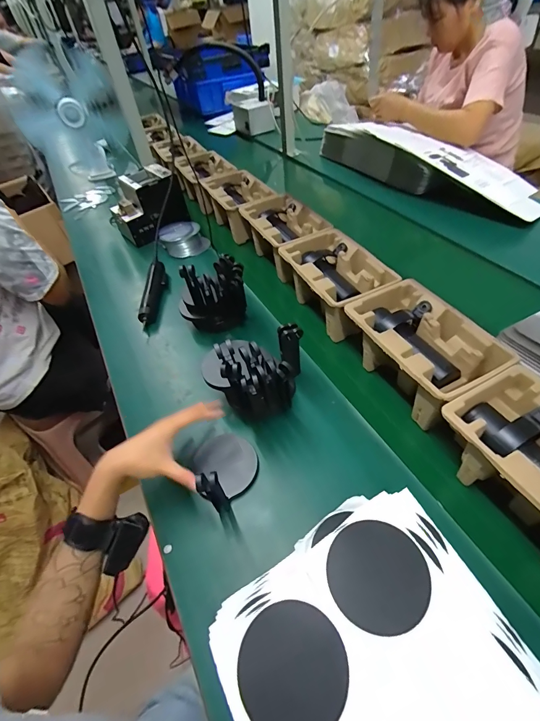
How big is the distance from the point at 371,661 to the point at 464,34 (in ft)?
5.082

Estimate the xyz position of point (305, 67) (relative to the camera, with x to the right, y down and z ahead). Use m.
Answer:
(0.214, -1.766, 2.109)

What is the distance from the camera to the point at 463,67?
104.9 cm

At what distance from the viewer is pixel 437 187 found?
3.246ft

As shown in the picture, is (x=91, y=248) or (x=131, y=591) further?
(x=91, y=248)

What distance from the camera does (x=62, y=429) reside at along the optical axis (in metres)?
1.023

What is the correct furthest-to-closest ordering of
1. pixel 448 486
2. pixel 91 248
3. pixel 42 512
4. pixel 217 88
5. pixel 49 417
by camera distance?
1. pixel 217 88
2. pixel 91 248
3. pixel 49 417
4. pixel 42 512
5. pixel 448 486

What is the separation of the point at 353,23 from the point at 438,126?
1141 mm

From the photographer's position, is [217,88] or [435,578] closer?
[435,578]

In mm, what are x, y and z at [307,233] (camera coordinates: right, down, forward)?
(86, -286, 788)

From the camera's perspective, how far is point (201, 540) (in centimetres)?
48.2

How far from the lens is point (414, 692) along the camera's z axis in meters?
0.313

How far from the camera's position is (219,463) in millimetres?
523

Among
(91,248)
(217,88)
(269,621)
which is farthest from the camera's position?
(217,88)

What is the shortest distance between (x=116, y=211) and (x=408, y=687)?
1116 millimetres

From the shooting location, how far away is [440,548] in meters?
0.377

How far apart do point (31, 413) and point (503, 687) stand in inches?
42.29

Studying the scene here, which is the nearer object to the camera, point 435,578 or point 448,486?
point 435,578

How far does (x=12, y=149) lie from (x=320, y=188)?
1.401 meters

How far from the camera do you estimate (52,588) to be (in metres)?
0.389

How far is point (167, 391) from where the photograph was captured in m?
0.625

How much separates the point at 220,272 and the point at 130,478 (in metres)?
0.371

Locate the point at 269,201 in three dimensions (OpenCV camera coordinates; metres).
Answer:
(-0.001, -0.405, 0.894)
